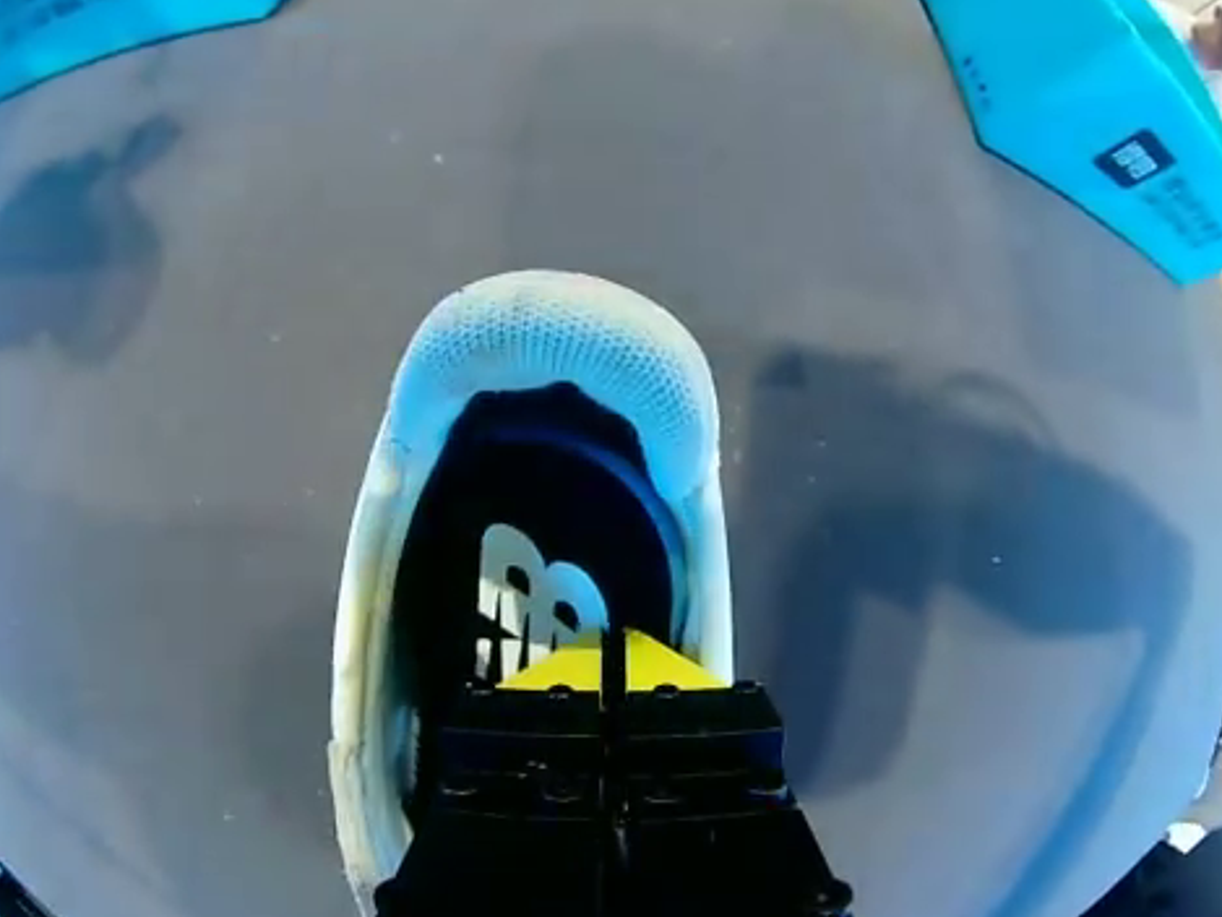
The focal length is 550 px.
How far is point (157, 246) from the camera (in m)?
0.157
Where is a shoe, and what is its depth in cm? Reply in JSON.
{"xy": [454, 571], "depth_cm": 10.2}
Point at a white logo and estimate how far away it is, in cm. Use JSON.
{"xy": [558, 603], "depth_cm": 10.6}
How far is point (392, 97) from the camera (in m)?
0.184
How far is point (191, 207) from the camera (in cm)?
16.2
